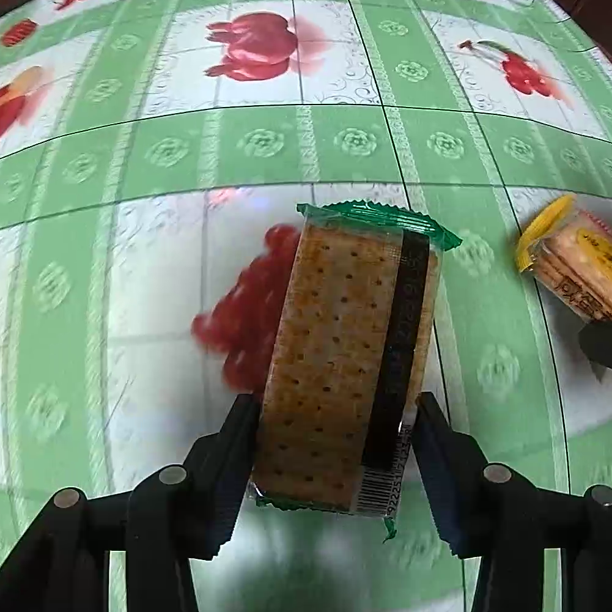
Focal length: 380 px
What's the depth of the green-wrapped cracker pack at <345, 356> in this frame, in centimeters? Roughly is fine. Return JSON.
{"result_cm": 11}
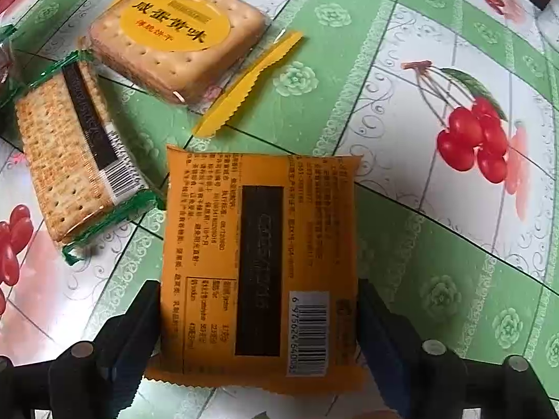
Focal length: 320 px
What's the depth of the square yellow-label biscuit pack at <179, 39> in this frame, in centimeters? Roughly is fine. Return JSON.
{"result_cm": 12}
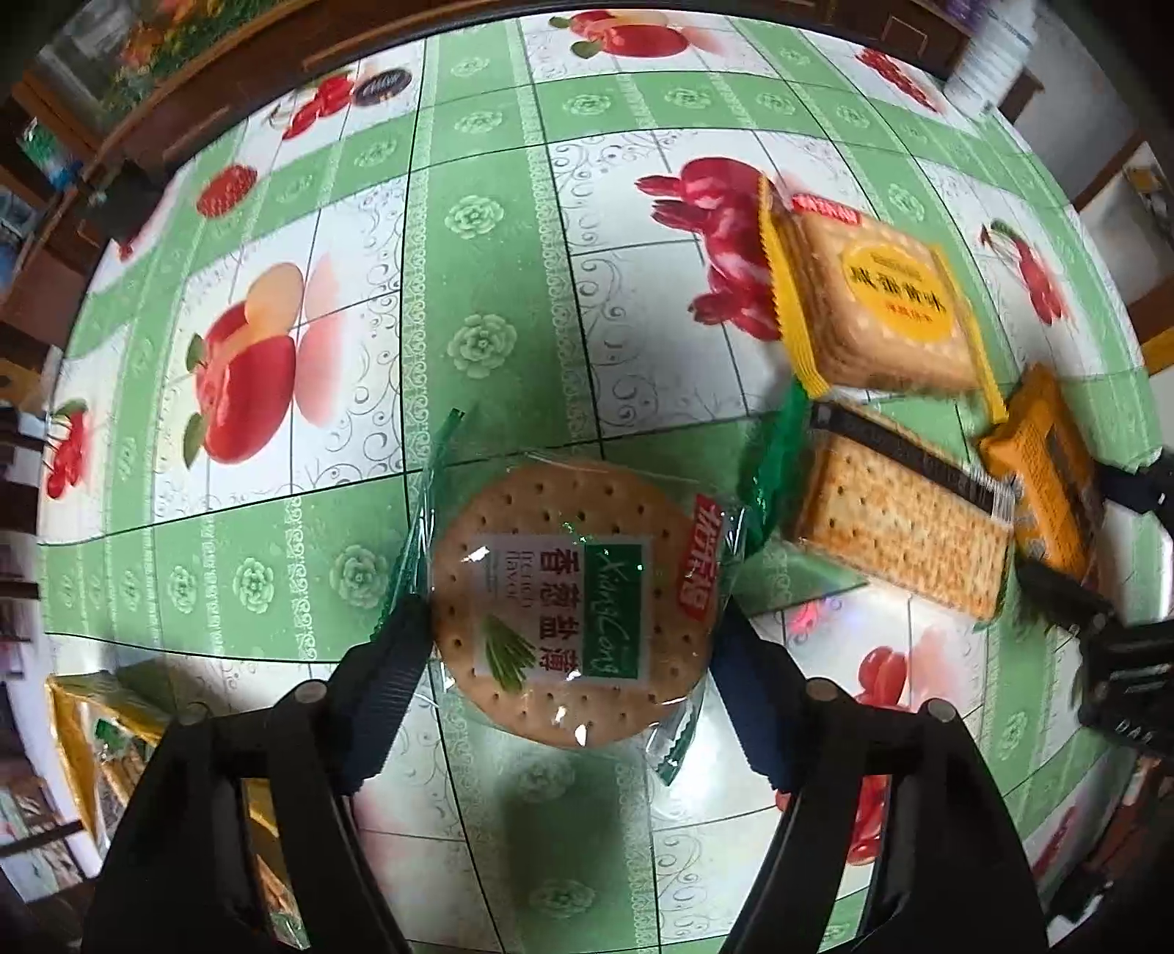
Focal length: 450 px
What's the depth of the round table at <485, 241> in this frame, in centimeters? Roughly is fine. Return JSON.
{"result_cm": 14}
